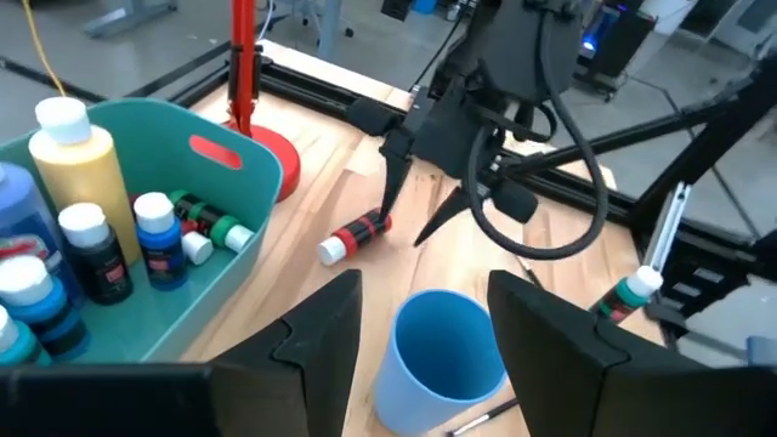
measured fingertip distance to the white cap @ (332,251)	32.8 centimetres
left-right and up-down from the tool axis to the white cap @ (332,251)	7.6 centimetres to the left; 12.1 centimetres down
